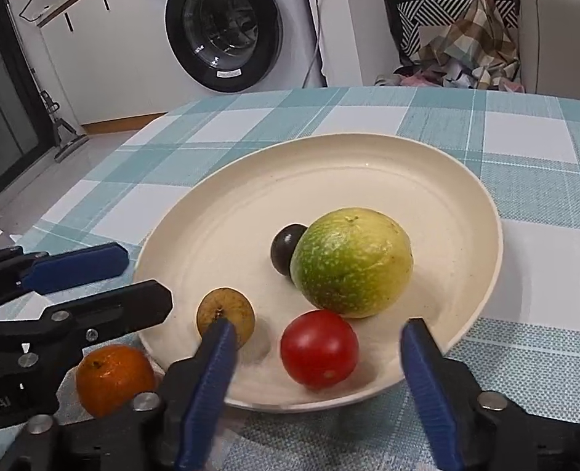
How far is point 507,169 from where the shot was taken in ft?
0.699

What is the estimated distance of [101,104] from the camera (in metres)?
1.742

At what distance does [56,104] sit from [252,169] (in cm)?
217.5

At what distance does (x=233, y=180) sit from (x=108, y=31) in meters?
1.596

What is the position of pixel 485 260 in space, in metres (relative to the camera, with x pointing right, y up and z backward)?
(0.082, -0.011, -0.144)

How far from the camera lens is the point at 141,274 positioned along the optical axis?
0.608 ft

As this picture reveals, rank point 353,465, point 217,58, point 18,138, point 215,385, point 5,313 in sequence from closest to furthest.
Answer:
point 215,385 < point 353,465 < point 5,313 < point 217,58 < point 18,138

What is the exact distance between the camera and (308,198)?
0.759ft

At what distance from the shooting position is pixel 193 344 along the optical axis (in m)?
0.167

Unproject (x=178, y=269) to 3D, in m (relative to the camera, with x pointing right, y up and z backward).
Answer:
(-0.063, -0.019, -0.206)

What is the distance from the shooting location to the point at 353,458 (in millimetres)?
117

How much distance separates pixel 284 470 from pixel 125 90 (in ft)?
6.013

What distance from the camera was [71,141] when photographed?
6.382 feet

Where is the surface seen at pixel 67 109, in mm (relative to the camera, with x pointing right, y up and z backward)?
(-1341, 740, -1878)

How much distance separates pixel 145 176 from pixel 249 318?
0.754 feet

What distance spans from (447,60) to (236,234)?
1.298 metres

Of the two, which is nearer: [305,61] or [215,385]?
[215,385]

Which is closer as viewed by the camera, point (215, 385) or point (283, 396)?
point (215, 385)

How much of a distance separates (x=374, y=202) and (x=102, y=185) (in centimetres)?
27.8

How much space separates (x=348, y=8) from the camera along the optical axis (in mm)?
920

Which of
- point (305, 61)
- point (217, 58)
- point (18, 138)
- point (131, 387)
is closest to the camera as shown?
point (131, 387)

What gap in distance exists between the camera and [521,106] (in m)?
0.271

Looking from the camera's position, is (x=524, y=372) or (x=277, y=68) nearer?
(x=524, y=372)
